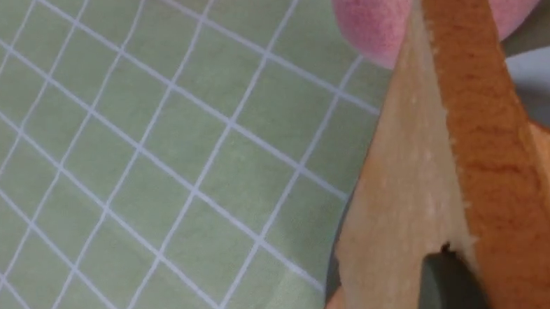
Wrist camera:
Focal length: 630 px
Q1. Which lies at a shorter distance from the camera: the spot at pixel (x=72, y=266) or the spot at pixel (x=276, y=288)? Use a full sentence.
A1. Of the spot at pixel (x=72, y=266) and the spot at pixel (x=276, y=288), the one in front from the camera's view is the spot at pixel (x=276, y=288).

Q2. Kindly provide the distance between the spot at pixel (x=364, y=298) and the spot at pixel (x=428, y=47). Use cm. Use a full sentence.
A2. The straight-line distance between the spot at pixel (x=364, y=298) and the spot at pixel (x=428, y=47) is 10.3cm.

Q3. The spot at pixel (x=364, y=298) is it farther from camera than the spot at pixel (x=428, y=47)? (yes/no)
A3. yes

